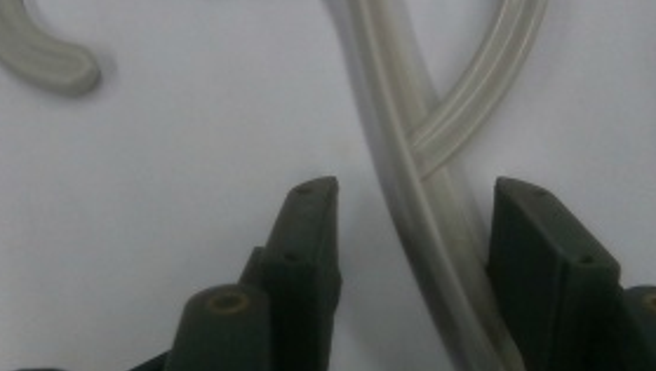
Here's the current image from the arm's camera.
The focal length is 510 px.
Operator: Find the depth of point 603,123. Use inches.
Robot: Roughly 4 inches.
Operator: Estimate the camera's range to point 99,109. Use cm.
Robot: It's 12 centimetres away.
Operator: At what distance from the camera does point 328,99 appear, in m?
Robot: Roughly 0.12 metres from the viewpoint.
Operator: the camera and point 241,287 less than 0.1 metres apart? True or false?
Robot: true
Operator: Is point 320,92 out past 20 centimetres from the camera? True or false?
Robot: false
